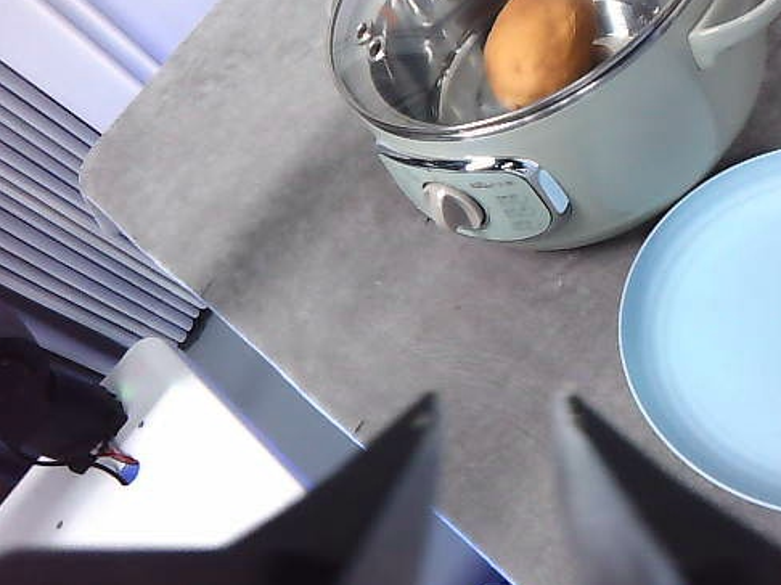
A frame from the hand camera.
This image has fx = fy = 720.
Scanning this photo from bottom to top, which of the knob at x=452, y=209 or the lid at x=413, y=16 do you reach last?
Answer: the lid
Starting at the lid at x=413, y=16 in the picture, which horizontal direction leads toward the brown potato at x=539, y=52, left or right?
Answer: right
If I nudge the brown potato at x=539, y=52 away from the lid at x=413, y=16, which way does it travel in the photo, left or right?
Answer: right
